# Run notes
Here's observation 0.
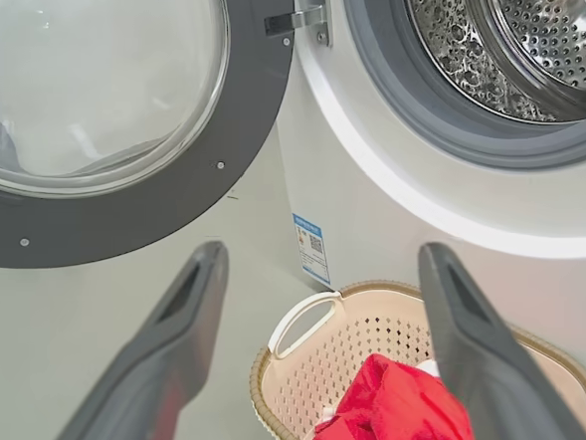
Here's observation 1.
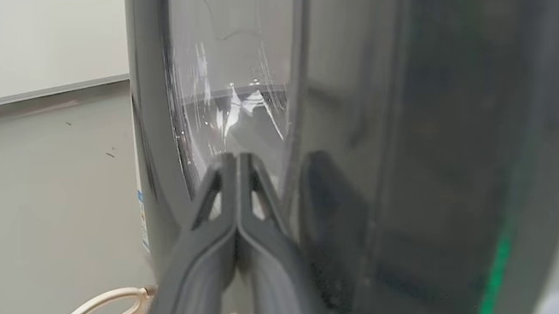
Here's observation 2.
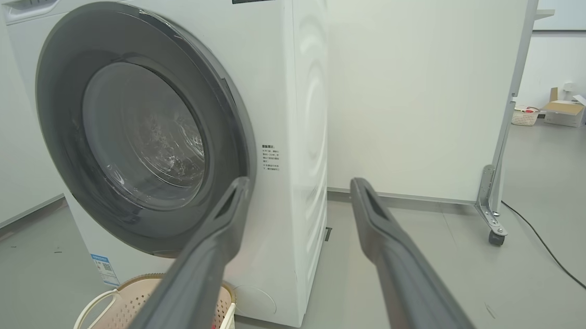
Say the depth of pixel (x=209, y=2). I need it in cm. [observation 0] 44.3
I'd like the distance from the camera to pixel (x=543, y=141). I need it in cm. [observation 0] 40.5
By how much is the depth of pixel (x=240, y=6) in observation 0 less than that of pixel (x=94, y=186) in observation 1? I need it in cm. 41.0
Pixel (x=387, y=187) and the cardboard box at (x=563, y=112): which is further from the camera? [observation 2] cardboard box at (x=563, y=112)
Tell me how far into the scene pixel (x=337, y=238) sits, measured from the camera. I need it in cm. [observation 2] 92.4
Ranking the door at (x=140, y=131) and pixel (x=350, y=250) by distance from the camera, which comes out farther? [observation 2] pixel (x=350, y=250)
